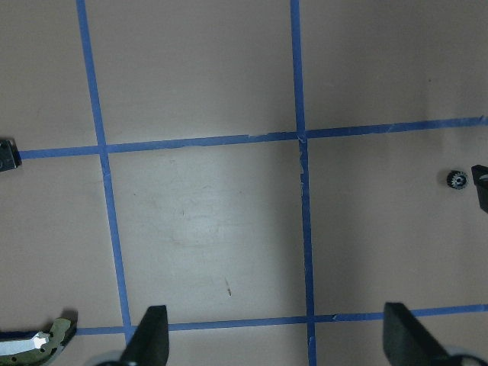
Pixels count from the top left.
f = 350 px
**Under 750 mm from my fingertips to the small black toothed bearing gear? Reply YES or NO.**
YES

